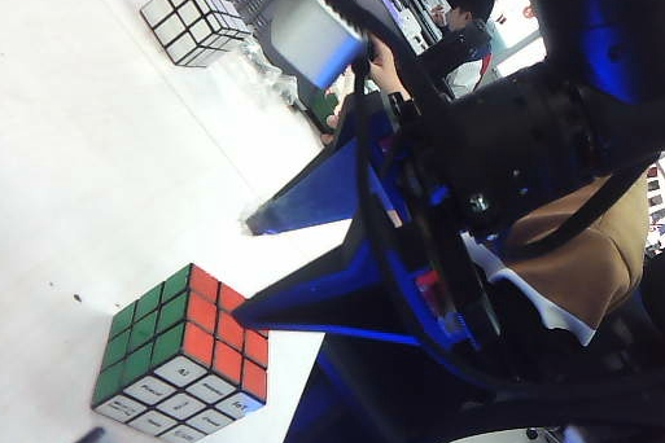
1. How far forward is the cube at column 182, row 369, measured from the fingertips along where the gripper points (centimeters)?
12.9 centimetres.
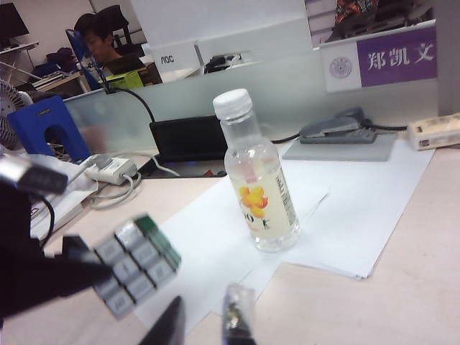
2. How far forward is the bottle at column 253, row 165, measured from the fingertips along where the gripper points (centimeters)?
24.6 centimetres.
